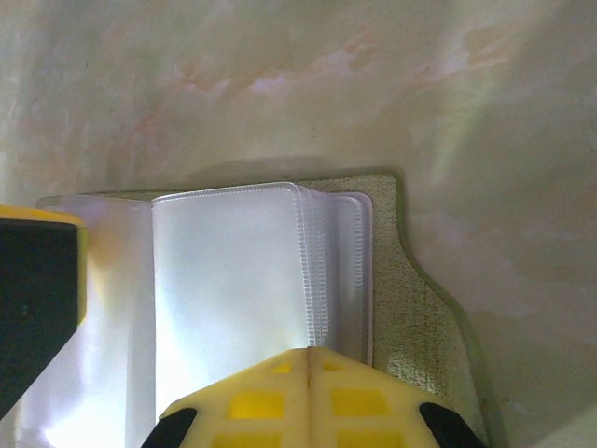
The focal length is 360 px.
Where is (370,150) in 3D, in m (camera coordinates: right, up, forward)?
(0.018, 0.019, 0.094)

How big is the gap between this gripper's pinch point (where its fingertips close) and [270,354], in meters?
0.015

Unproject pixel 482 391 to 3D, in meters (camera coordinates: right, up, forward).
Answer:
(0.040, -0.037, 0.080)

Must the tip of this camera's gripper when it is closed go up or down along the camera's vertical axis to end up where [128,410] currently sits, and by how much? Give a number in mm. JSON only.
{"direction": "down", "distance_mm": 34}

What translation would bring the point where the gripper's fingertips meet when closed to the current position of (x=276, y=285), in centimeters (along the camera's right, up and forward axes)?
(-0.9, 1.9, 1.0)

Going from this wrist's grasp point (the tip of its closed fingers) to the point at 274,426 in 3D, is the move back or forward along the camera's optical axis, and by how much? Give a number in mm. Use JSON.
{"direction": "back", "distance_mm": 34}

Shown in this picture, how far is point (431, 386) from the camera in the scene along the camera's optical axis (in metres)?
0.085

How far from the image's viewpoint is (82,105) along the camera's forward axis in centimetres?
17.0

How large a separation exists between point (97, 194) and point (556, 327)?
0.567ft

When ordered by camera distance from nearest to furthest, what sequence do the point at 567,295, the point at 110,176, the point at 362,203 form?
the point at 567,295 → the point at 362,203 → the point at 110,176

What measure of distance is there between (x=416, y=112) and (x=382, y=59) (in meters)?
0.017

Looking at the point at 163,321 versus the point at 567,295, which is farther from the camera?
the point at 163,321

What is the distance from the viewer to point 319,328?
9.5 cm

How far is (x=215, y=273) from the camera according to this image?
0.114m

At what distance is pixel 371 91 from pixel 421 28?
0.018 m

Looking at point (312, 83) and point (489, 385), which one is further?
point (312, 83)

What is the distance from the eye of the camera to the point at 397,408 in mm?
63

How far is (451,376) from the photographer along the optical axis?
8.3 cm

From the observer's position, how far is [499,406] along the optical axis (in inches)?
3.08

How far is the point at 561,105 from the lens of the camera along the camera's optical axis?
73mm

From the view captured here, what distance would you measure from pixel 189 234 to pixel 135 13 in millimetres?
100

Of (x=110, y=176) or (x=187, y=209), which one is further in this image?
(x=110, y=176)

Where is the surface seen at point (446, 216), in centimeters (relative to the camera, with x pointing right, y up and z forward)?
(3.4, 0.2, 8.5)

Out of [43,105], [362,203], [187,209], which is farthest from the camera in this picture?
[43,105]

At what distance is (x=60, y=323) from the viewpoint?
4.15 inches

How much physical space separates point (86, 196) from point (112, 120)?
35 mm

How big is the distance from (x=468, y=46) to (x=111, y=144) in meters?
0.142
